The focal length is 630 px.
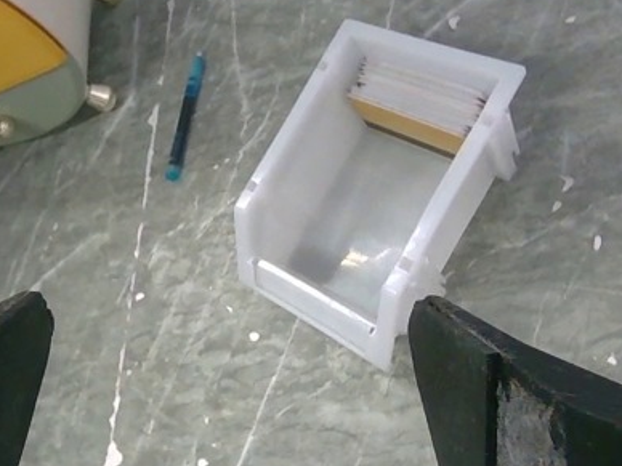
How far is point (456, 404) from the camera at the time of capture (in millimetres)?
118

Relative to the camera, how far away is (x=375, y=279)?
42.4 centimetres

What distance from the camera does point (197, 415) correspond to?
1.464 feet

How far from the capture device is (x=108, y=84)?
59.1 centimetres

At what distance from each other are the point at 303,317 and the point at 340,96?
5.73 inches

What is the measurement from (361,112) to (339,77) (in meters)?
0.03

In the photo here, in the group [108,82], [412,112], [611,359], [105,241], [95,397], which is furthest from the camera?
[108,82]

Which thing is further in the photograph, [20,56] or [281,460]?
[20,56]

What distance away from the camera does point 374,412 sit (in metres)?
0.40

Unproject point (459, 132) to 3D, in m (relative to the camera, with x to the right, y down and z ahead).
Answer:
(0.085, -0.059, 0.374)

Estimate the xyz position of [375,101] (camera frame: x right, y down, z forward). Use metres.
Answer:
(0.040, -0.083, 0.401)

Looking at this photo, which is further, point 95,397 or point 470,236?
point 95,397

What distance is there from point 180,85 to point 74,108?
9.7cm

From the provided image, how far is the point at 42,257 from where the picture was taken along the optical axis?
0.56 meters

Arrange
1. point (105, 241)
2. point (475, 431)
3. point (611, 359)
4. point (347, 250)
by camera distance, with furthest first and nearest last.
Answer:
point (105, 241) → point (347, 250) → point (611, 359) → point (475, 431)

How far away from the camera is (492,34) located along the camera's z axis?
44.7 cm

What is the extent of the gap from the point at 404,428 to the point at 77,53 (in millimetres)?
376

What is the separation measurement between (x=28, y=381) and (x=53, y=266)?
450 mm

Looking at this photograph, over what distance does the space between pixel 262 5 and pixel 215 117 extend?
10.8cm

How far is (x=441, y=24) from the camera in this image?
465mm

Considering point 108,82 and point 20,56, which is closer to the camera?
point 20,56

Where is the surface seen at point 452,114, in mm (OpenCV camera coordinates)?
(82, -70, 378)

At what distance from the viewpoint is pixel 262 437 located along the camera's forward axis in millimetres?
422
